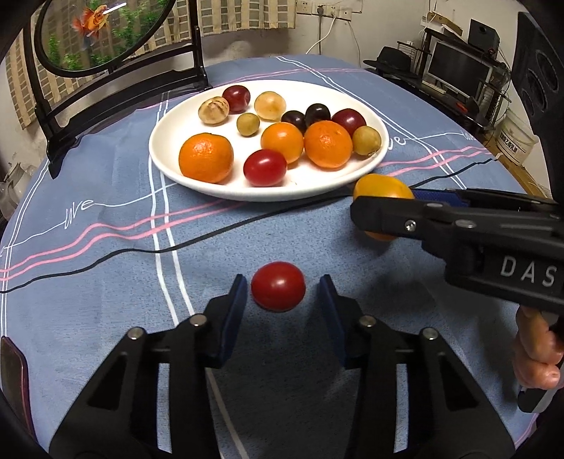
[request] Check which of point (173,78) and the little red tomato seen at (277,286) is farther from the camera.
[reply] point (173,78)
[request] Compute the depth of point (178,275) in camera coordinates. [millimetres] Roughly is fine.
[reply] 128
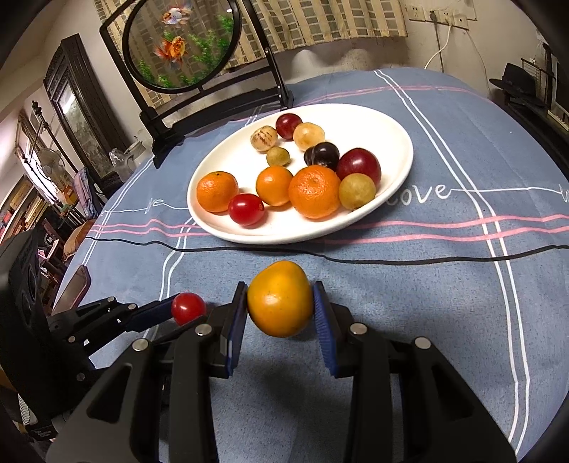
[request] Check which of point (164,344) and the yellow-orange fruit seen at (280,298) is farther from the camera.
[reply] yellow-orange fruit seen at (280,298)
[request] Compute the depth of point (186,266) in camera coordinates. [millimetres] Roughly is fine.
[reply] 206
